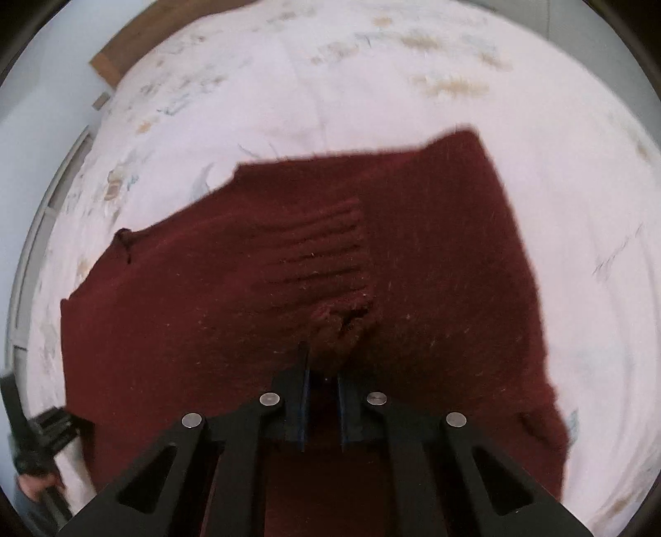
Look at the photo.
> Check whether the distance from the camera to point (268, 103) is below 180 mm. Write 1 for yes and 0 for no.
0
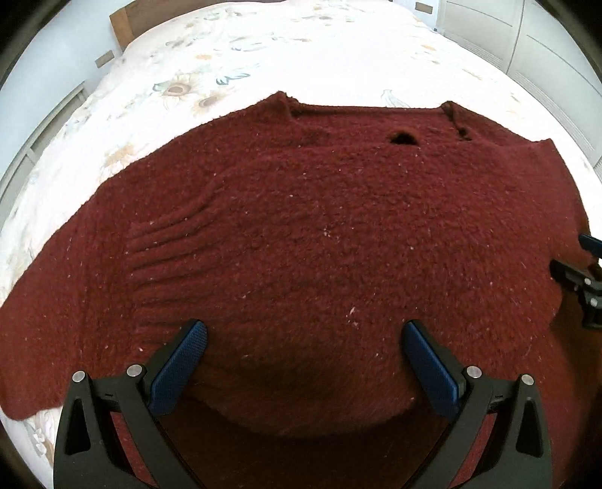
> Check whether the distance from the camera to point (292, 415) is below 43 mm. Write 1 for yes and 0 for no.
0
